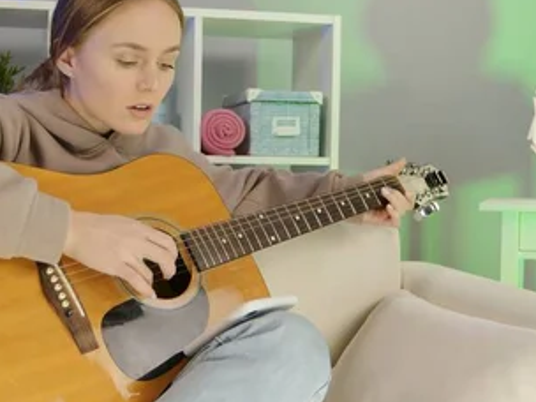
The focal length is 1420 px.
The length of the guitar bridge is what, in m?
Physically, the guitar bridge is about 0.17 m in length.
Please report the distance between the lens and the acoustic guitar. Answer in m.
The distance between the lens and the acoustic guitar is 2.34 m.
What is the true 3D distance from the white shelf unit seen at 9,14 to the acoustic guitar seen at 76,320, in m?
The segment joining the white shelf unit seen at 9,14 and the acoustic guitar seen at 76,320 has a length of 1.53 m.
